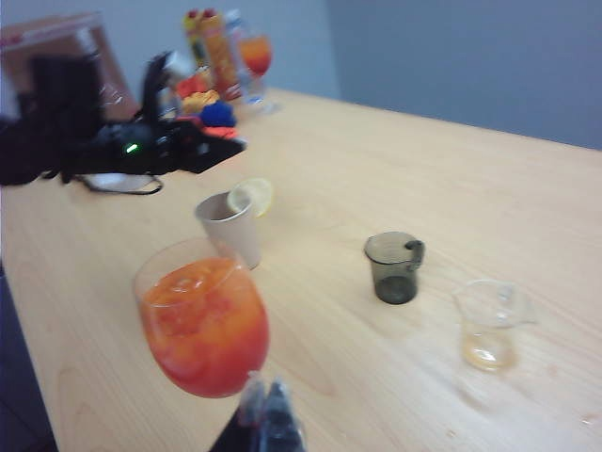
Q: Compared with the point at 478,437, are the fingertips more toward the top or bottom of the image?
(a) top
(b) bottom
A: (a)
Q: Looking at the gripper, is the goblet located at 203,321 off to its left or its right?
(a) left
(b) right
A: (a)
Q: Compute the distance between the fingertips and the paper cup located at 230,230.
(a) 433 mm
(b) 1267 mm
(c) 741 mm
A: (a)
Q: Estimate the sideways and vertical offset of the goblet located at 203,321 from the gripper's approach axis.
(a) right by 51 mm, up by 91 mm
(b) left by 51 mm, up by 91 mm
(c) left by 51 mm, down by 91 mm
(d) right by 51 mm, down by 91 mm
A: (c)
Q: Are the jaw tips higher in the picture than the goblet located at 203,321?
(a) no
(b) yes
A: (a)
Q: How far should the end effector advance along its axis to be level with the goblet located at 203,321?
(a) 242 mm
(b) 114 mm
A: (b)
